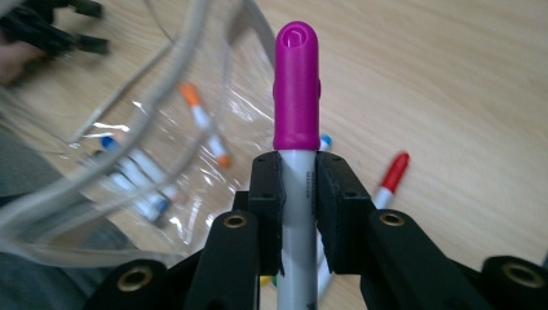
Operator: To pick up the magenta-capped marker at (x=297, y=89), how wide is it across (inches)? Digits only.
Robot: 0.7
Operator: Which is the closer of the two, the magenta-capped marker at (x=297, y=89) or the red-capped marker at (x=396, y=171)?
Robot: magenta-capped marker
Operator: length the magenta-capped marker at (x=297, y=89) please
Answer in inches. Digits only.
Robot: 1.9
